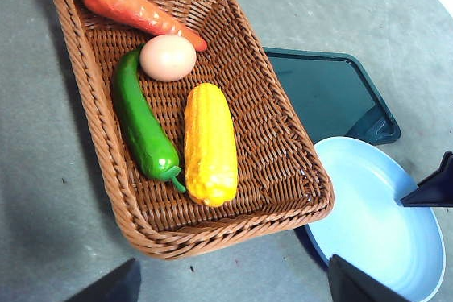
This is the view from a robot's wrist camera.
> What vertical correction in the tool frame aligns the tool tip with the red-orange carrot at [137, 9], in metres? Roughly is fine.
0.10 m up
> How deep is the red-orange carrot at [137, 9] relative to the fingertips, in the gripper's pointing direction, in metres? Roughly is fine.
Roughly 0.27 m
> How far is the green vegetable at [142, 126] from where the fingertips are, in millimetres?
Roughly 214 mm
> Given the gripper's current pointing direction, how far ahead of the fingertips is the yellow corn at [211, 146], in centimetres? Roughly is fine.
Roughly 19 cm
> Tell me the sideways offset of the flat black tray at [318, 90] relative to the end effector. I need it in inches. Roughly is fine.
5 in to the right
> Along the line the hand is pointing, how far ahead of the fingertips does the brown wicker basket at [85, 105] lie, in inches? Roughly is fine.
Roughly 6 in
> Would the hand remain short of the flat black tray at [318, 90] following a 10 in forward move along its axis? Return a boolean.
True
